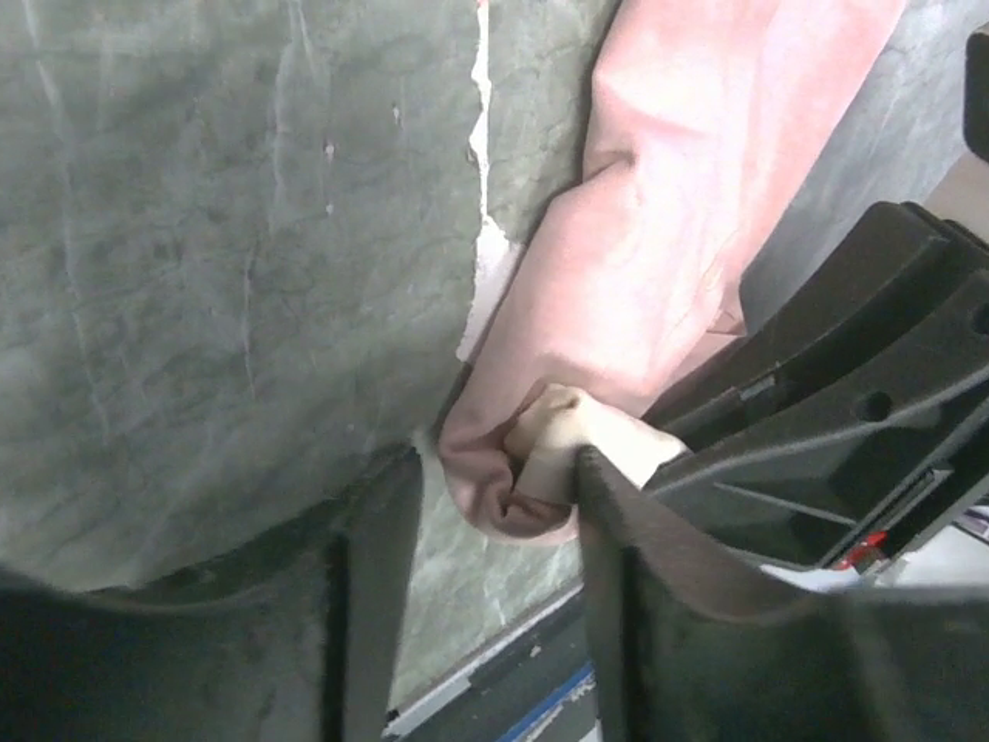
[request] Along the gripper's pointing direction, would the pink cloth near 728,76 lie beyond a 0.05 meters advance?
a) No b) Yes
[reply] b) Yes
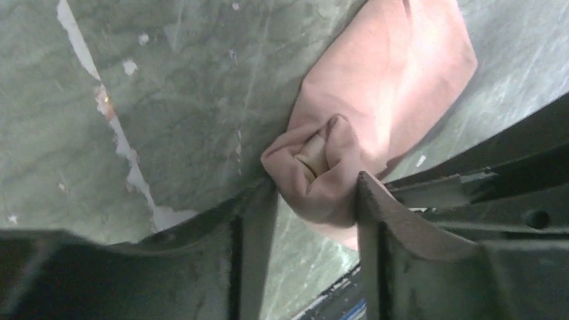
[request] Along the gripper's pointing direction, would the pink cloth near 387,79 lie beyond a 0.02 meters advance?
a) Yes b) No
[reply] a) Yes
